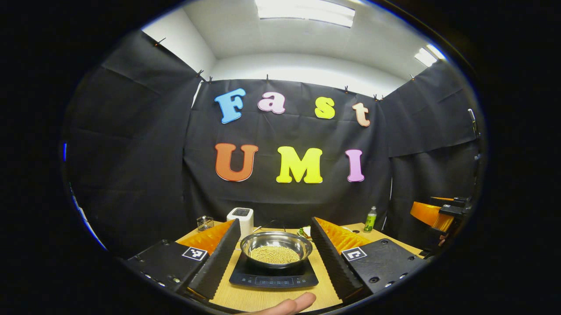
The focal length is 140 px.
Q: Estimate how far from the lens the point at (302,123) is. In millimeters, please.
A: About 1030 millimetres.
Q: Estimate how far from the lens the point at (263,159) is. In millimeters, please.
A: About 982 millimetres.
Q: Estimate how far from the lens the point at (225,113) is. In millimeters, please.
A: About 1049 millimetres.
Q: Estimate how far from the lens the point at (222,159) is. In millimeters, please.
A: About 948 millimetres.
Q: Estimate how far from the lens the point at (371,191) is. In millimeters, please.
A: About 881 millimetres.
Q: Estimate how far from the lens the point at (228,124) is. In millimeters, please.
A: About 1025 millimetres.
Q: Please report the distance between the lens and the point at (217,222). In millimeters, please.
A: About 809 millimetres.
